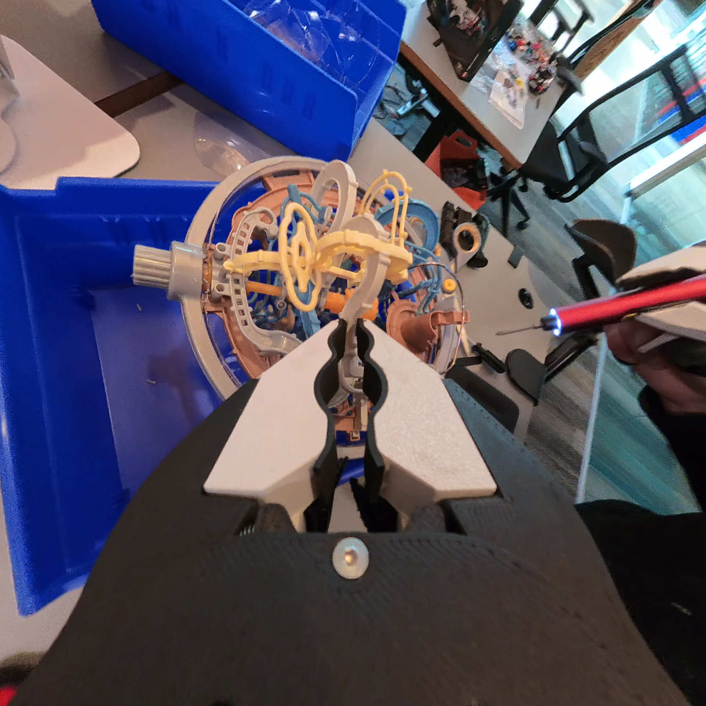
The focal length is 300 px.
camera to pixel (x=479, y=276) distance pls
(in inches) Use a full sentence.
The distance from the camera to pixel (x=479, y=276) is 17.1 inches.
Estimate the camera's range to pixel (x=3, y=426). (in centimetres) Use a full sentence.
The depth of pixel (x=3, y=426) is 13.5 centimetres.
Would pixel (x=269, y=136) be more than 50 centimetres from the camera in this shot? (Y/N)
N
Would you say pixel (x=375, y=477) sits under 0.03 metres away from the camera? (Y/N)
N
